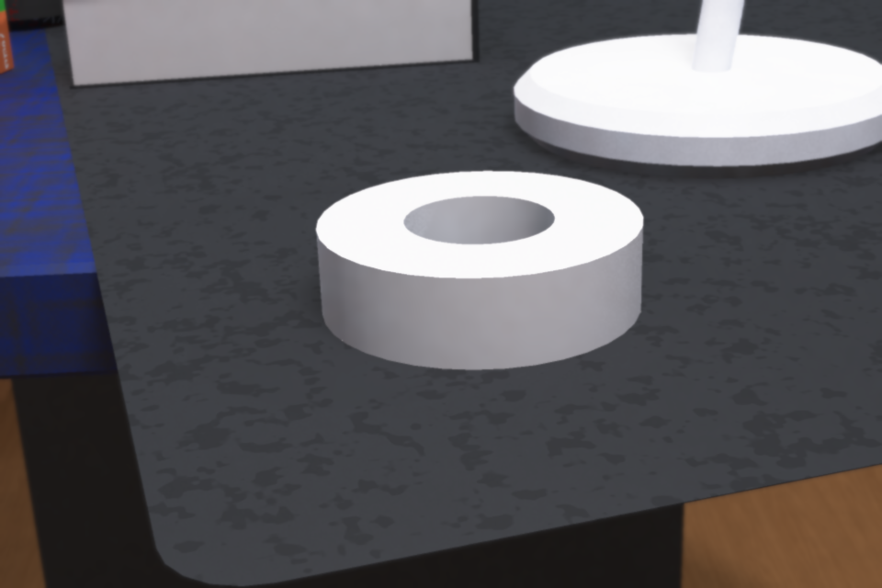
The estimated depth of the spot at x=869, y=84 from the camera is 0.39 m.
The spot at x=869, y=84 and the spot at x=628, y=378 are 0.17 m apart.
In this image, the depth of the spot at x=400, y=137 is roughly 0.42 m.
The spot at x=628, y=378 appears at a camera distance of 0.26 m.
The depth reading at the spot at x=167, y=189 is 0.38 m.
